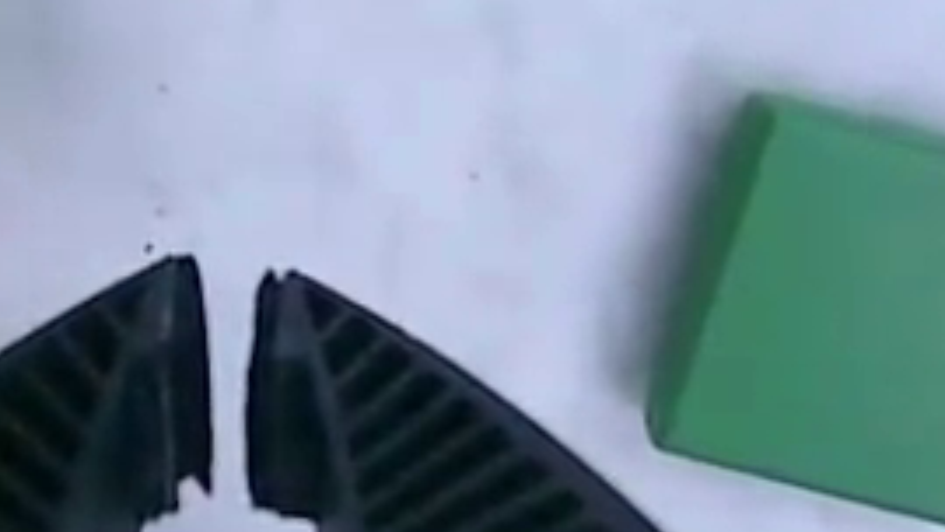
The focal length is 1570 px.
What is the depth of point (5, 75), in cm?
15.5
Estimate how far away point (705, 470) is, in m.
0.161
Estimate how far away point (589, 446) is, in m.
0.161
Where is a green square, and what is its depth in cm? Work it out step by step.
Position in the image: (890, 309)
Edges: (841, 499), (939, 134)
Span in pixels = sqrt((939 - 841)^2 + (499 - 134)^2) = 378 px
Physical span: about 3.6 cm
Depth = focal length * physical span / span in pixels = 1570 * 3.6 / 378 = 15.0 cm
